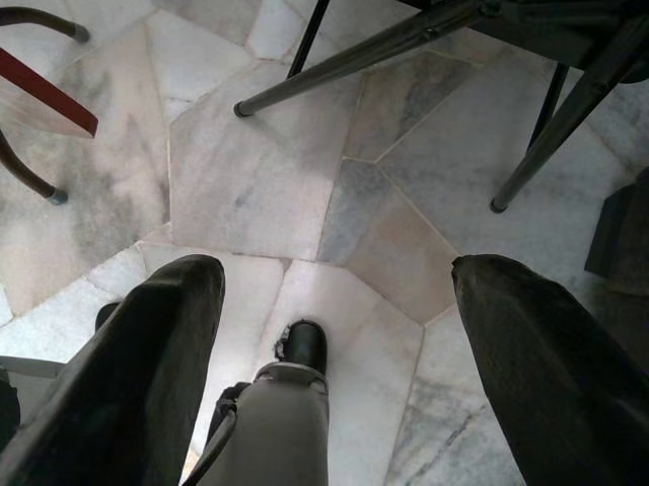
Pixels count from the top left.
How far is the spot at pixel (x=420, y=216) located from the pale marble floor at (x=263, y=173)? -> about 0.265 meters
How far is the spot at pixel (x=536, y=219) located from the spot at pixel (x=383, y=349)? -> about 0.324 meters
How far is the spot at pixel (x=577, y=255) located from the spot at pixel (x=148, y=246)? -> about 0.695 meters
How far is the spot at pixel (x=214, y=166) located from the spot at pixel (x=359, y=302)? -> about 0.324 meters
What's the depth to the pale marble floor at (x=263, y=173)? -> about 0.671 meters
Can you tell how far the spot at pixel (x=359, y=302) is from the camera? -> about 0.651 meters
